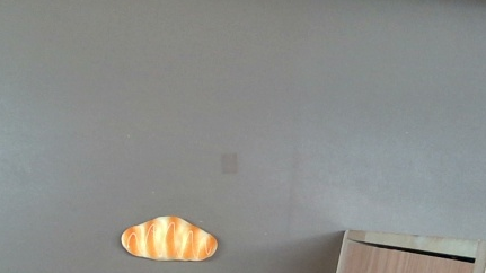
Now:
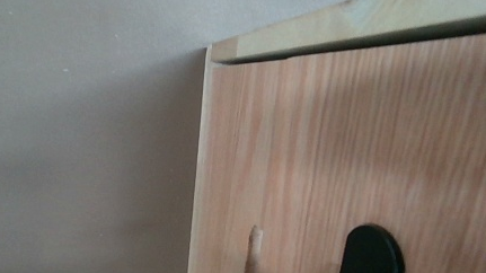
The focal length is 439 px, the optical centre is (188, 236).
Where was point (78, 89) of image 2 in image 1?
[270, 244]
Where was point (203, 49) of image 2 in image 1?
[342, 231]
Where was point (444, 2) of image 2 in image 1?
[442, 247]
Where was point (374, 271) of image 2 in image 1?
out of view
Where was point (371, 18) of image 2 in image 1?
[423, 244]
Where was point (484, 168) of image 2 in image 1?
out of view
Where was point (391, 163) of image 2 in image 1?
out of view
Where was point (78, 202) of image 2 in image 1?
out of view
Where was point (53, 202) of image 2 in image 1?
out of view
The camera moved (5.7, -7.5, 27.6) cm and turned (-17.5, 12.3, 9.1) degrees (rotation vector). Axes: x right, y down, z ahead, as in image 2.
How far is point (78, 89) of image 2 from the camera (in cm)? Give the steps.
Same point in image 1: (270, 244)
Lens distortion: small
With the camera's turn undone = (270, 244) rotated by (17.5, -12.3, -9.1) degrees = (165, 101)
Disparity in x = 165 − 78 = 87 px
Pixels from centre = 165 − 188 = -23 px
Depth = (focal length × move right − pixels from centre × move ahead) / disparity = (439 × 5.7 − (-23) × 27.6) / 87 = (2502.3 − (-634.8)) / 87 = 3137.1 / 87 = 36.1 cm
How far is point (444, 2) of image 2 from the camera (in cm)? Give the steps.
Same point in image 1: (442, 247)
Lens distortion: small
With the camera's turn undone = (442, 247) rotated by (17.5, -12.3, -9.1) degrees = (326, 83)
Disparity in x = 326 − 444 = -118 px
Pixels from centre = 326 − 188 = 138 px
Depth = (focal length × move right − pixels from centre × move ahead) / disparity = (439 × 5.7 − 138 × 27.6) / (-118) = (2502.3 − 3808.8) / (-118) = -1306.5 / (-118) = 11.1 cm
